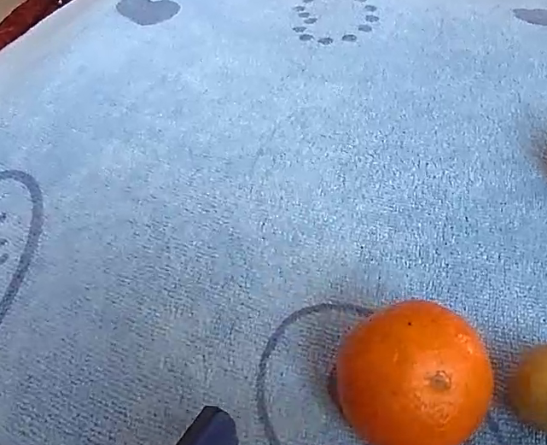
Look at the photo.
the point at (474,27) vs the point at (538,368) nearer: The point at (538,368).
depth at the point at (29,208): 17.0cm.
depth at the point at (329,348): 14.8cm.
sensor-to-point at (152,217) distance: 17.8cm.
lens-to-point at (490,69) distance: 23.9cm.
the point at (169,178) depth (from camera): 19.0cm.
